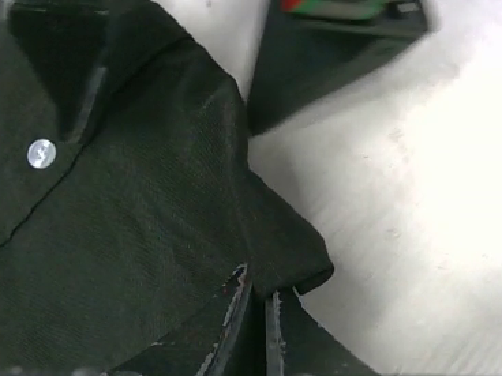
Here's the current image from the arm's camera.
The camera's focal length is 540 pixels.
Input: Does the black cloth @ 52,225 lie to the left of the gripper?
A) No
B) Yes
Output: B)
Input: Horizontally, does moving the gripper right lead away from the pale button @ 40,154?
A) Yes
B) No
Output: A)
Input: Assuming the pale button @ 40,154 stays put, should the black cloth @ 52,225 be carried down or up in the picture to reach it?
A) up
B) down
Output: A)
Input: Say the robot moves its gripper 0.02 metres forward in the direction it's pointing. Would the fingertips end up past where they'd be level with the black cloth @ 52,225?
A) No
B) Yes
Output: A)
